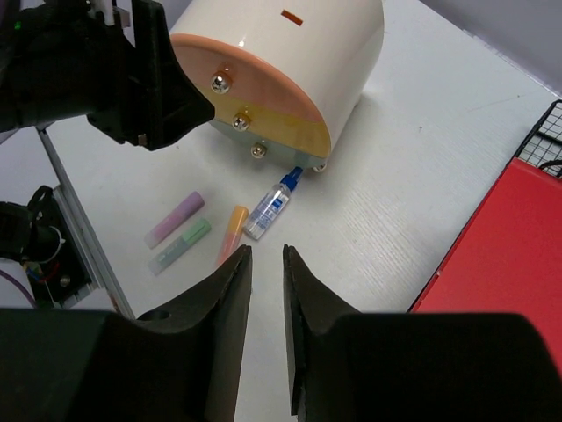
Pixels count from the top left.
[request] Give me the range from the camera to point (x=27, y=170). No need to be exact.
[reply] 682 millimeters
[request] how far behind point (x=334, y=91), depth-wise, is point (x=400, y=115)? No need to be exact.
[reply] 166 millimeters
[request] How far is point (x=162, y=170) from where the picture was taken? No need to be exact.
[reply] 610 millimeters
[request] Give me the depth of point (x=311, y=143). No need to be exact.
[reply] 414 millimeters
[request] Length of the straight line joining point (x=27, y=170) and point (x=400, y=115)? No need to be exact.
[reply] 714 millimeters
[request] How much is the distance from point (x=311, y=143) to point (x=334, y=91)? No need to be exact.
[reply] 69 millimeters
